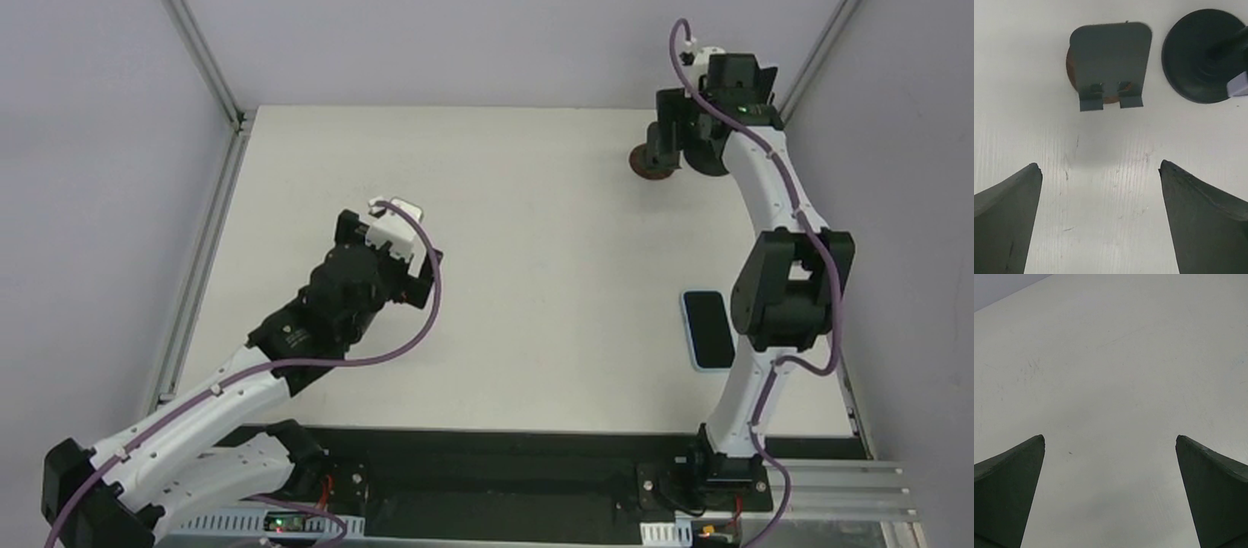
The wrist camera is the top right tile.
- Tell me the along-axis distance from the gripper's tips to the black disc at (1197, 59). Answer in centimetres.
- Around 17.9 centimetres.
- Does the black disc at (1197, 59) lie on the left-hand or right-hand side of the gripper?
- Right.
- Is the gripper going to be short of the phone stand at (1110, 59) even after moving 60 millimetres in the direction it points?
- Yes.
